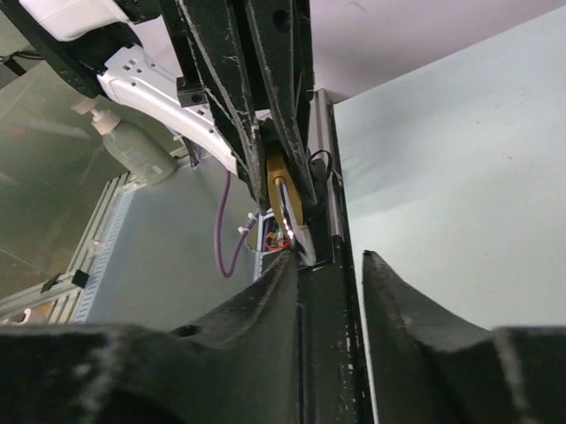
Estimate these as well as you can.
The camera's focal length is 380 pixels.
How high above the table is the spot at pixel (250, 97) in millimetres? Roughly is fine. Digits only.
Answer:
305
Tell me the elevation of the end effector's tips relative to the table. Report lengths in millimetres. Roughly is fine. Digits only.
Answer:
262
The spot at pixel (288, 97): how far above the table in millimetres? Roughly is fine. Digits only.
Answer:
298
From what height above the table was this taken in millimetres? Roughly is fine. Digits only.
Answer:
377
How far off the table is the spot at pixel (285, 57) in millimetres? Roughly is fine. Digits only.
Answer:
309
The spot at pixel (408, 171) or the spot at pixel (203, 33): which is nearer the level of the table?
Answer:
spot at pixel (408, 171)
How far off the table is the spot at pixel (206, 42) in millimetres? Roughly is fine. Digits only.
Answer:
330
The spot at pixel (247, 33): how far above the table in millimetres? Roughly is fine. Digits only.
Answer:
322
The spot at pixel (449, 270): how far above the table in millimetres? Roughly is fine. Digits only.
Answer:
0
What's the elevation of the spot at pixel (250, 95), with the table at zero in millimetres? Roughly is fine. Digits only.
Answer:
306
